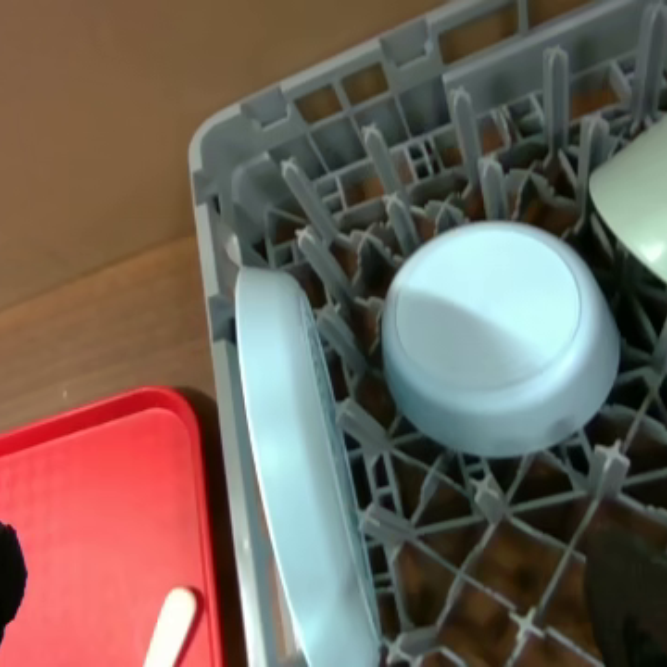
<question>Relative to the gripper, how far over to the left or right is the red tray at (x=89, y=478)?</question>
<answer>Estimate: 0.16 m to the left.</answer>
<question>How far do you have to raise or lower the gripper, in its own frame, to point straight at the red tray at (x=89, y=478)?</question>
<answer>The gripper should go 0.21 m down.</answer>
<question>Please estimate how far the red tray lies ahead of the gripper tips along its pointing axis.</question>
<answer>About 0.28 m, forward only.</answer>
